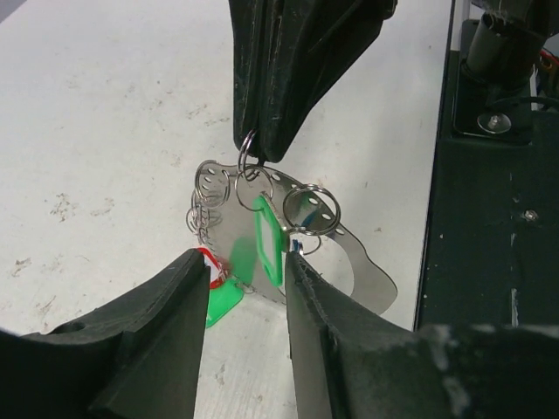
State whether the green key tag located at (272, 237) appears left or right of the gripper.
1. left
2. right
2
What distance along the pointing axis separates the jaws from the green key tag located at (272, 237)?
0.9 cm.
